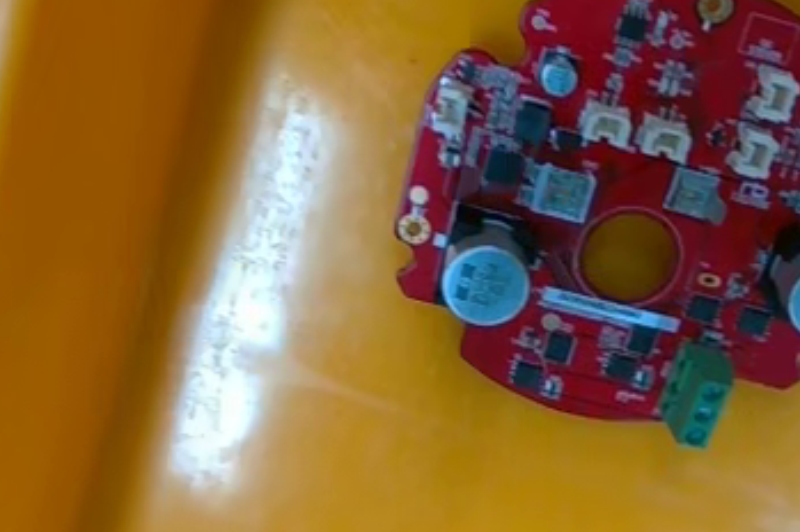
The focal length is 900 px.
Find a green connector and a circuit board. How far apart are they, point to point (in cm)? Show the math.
Green connector: at (695, 393), depth ≈ 17.2 cm
Circuit board: at (734, 122), depth ≈ 16.5 cm
Difference across the image ≈ 5.1 cm
Depth difference = 17.2 - 16.5 = 0.7 cm
Distance = √(difference across the image² + depth difference²) = √(5.1² + 0.7²) = 5.1 cm
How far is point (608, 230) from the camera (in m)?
0.176
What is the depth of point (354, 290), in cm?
18.5
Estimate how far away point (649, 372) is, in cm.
18.5
